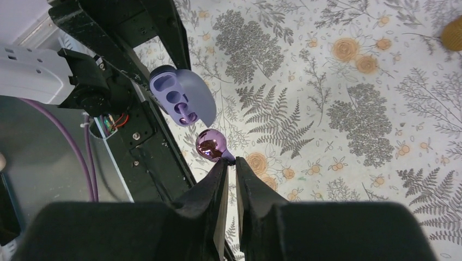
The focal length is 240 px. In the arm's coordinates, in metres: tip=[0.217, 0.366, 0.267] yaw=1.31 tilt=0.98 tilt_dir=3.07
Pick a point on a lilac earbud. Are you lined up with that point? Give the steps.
Lilac earbud: pixel (211, 141)
Spot straight below the gripper: (231, 162)
Offset right in the picture ≈ -0.008 m
Offset up in the picture ≈ 0.012 m
Picture right, in the arm's axes = (cos(yaw), sin(yaw)) = (cos(1.31), sin(1.31)) = (0.258, 0.966)
Picture up, in the arm's axes = (-sin(yaw), cos(yaw)) = (-0.966, 0.258)
Move = offset right · picture right + offset up · picture up = -0.008 · (0.258, 0.966) + 0.012 · (-0.966, 0.258) = (-0.014, -0.005) m
Goal = tip + move = (0.217, 0.366) + (-0.014, -0.005) = (0.203, 0.361) m
Distance to move = √((-0.014)² + (-0.005)²) = 0.015 m
Lined up (within 0.02 m)? 0.015 < 0.02, so yes
